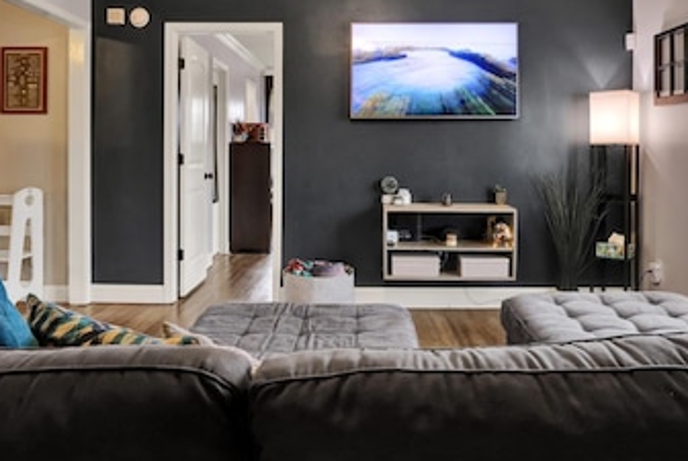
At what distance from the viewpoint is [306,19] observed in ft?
14.9

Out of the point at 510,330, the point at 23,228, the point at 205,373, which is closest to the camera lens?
the point at 205,373

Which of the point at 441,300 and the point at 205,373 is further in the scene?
the point at 441,300

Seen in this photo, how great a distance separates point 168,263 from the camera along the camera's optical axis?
4.77 m

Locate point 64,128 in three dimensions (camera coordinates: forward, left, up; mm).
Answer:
(4724, 2065, 774)

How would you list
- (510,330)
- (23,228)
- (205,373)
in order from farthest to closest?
(23,228)
(510,330)
(205,373)

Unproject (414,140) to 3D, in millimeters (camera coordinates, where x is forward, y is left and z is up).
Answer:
(4635, -526, 678)

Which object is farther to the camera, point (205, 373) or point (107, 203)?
point (107, 203)

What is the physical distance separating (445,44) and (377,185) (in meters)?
1.14

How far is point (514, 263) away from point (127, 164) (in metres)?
2.88

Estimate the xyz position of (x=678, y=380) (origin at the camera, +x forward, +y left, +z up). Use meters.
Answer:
(0.82, -0.43, -0.19)

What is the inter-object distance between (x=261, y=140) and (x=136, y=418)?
6688mm

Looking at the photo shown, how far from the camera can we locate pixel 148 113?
4653 mm

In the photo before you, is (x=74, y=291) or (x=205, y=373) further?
(x=74, y=291)

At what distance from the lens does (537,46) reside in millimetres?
4511

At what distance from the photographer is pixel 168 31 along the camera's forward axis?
455cm

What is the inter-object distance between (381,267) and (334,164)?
2.73 feet

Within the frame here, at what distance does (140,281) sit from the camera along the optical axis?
15.8 ft

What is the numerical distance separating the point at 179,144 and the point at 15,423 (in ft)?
13.5

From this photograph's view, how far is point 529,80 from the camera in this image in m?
4.54

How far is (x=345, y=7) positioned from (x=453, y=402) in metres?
4.15

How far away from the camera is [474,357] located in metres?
0.88

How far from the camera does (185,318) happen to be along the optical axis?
14.8 feet
